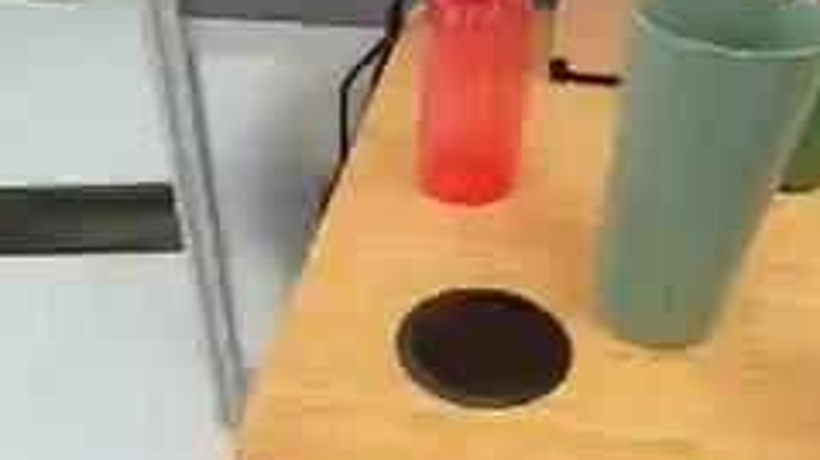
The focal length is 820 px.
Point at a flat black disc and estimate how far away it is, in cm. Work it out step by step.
Position in the image: (488, 351)
Endpoints: (396, 348), (571, 348)
Apparent size = 571 - 396 = 175 px
Actual size ≈ 9.3 cm
Depth = focal length × actual size / apparent size = 820 × 9.3 / 175 = 43.6 cm
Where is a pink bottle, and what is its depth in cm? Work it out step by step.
Position in the image: (471, 53)
Endpoints: (427, 49), (530, 56)
Apparent size = √((530 - 427)² + (56 - 49)²) = 103 px
Actual size ≈ 6.2 cm
Depth = focal length × actual size / apparent size = 820 × 6.2 / 103 = 49.4 cm
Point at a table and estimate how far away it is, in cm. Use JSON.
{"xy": [348, 372], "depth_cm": 42.6}
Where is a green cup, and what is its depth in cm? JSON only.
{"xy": [711, 163], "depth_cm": 36.0}
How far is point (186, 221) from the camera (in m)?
1.099
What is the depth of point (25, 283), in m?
1.582
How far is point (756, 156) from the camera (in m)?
0.358
